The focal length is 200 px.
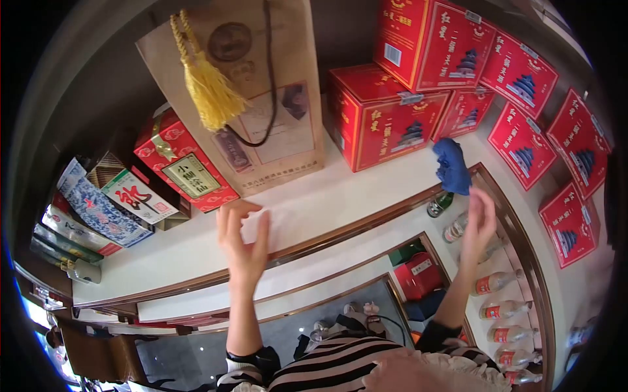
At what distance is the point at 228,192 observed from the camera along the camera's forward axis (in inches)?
12.46

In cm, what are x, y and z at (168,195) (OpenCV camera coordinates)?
(-25.3, -0.6, 28.2)

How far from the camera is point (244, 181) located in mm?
313

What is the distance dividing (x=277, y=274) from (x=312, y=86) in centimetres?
69.2

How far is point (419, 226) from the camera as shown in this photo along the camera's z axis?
687 millimetres

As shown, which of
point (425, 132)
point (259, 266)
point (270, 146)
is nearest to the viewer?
point (259, 266)

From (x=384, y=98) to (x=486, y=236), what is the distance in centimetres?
25.4

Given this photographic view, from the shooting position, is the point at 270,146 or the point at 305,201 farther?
the point at 305,201

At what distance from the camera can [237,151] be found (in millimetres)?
248

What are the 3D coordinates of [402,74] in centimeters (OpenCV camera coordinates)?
(12.5, -17.7, 22.4)

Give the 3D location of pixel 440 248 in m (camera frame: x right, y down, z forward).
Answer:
(0.486, 0.189, 0.645)

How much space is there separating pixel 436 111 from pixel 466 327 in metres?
0.724

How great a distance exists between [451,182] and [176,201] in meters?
0.499

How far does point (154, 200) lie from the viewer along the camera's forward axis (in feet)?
0.819

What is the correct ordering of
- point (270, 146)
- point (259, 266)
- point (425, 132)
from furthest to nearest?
point (425, 132) → point (270, 146) → point (259, 266)

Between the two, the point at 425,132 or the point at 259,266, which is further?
the point at 425,132

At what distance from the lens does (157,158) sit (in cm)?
19.7

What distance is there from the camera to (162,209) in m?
0.273

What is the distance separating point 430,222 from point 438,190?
44.4cm

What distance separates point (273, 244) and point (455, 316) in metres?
0.356

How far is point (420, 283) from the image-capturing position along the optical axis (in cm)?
85.5

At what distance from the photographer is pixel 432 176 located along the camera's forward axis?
33.1cm

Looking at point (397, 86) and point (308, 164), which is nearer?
point (397, 86)
